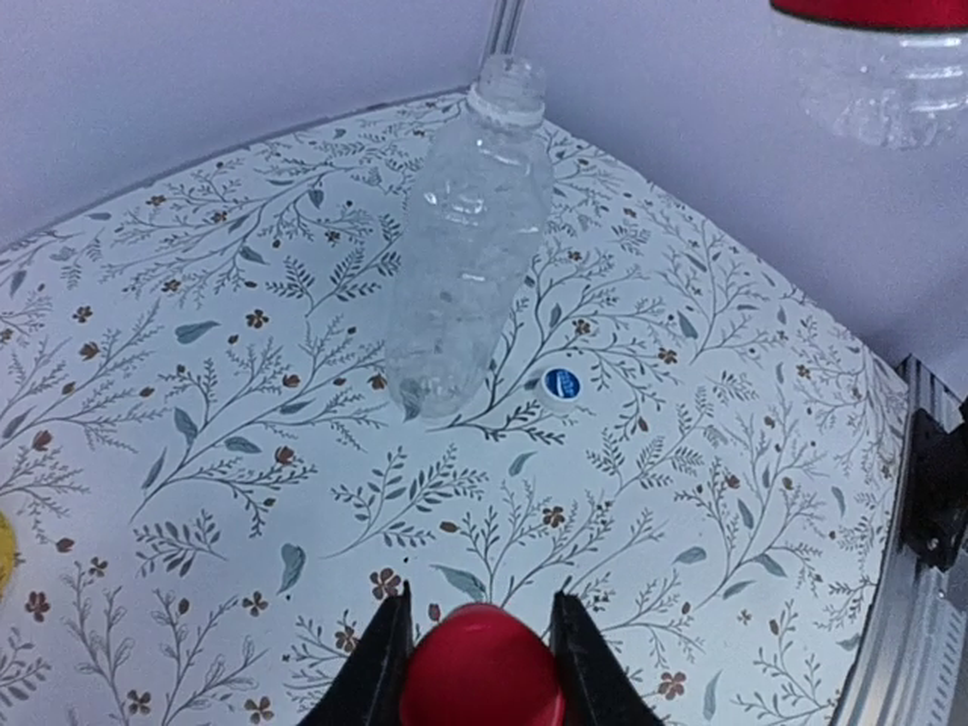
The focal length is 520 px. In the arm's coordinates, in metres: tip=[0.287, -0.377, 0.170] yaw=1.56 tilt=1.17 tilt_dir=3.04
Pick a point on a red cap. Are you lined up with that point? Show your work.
Red cap: pixel (478, 672)
Where the gripper would land if lowered vertically: (480, 617)
Offset right in the image ≈ -0.002 m
Offset up in the image ≈ -0.012 m
Image right, in the arm's axes = (cos(yaw), sin(yaw)) = (cos(1.56), sin(1.56)) = (0.011, 1.000)
Image up, in the arm's axes = (-sin(yaw), cos(yaw)) = (-1.000, 0.011)
Move = offset right · image right + offset up · image up = -0.002 · (0.011, 1.000) + (-0.012) · (-1.000, 0.011) = (0.012, -0.002) m
Goal = tip + move = (0.287, -0.377) + (0.012, -0.002) = (0.299, -0.379) m
Distance to move = √(0.012² + (-0.002)²) = 0.012 m
Lined up (within 0.02 m)? 0.012 < 0.02, so yes
